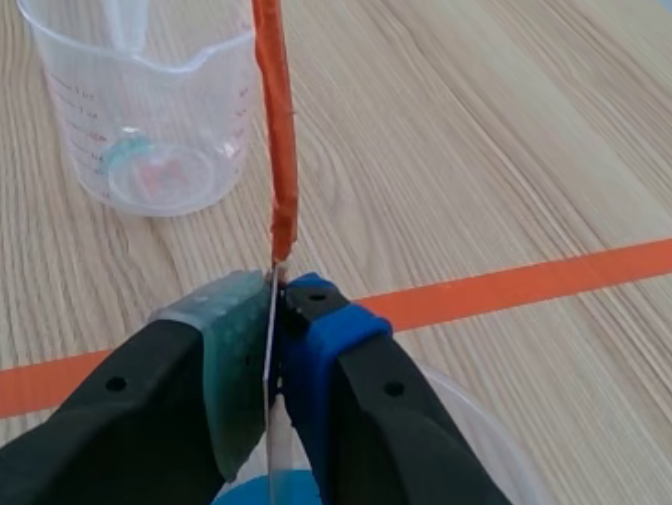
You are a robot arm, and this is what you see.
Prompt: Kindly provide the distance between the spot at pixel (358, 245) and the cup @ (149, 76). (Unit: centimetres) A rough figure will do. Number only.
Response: 12

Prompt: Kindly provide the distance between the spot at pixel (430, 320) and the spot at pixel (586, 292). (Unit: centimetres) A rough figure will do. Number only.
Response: 8

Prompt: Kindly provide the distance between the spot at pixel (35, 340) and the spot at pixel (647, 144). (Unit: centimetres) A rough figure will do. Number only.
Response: 33

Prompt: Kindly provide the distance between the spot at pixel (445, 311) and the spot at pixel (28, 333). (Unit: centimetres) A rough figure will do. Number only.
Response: 16

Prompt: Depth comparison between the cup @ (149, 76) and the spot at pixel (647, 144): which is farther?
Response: spot at pixel (647, 144)

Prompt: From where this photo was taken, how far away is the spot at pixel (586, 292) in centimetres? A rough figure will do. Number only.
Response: 32

